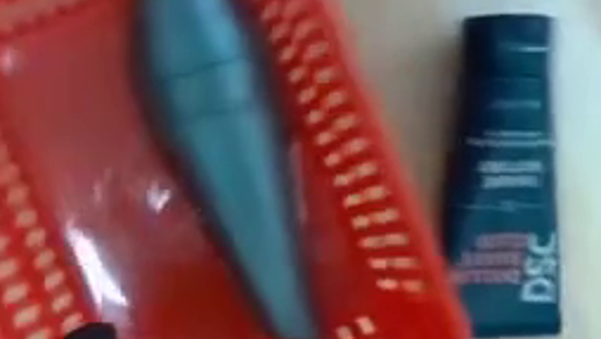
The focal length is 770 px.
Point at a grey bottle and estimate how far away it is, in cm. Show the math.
Position in the image: (228, 167)
Edge pixels: (177, 171), (289, 142)
Size in the image = √((289 − 177)² + (171 − 142)²) = 116 px
Physical size ≈ 3.2 cm
Distance from the camera = focal length × physical size ÷ size in the image = 770 × 3.2 ÷ 116 = 21.2 cm
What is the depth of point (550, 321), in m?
0.251
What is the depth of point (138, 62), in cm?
21.2
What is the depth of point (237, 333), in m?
0.249
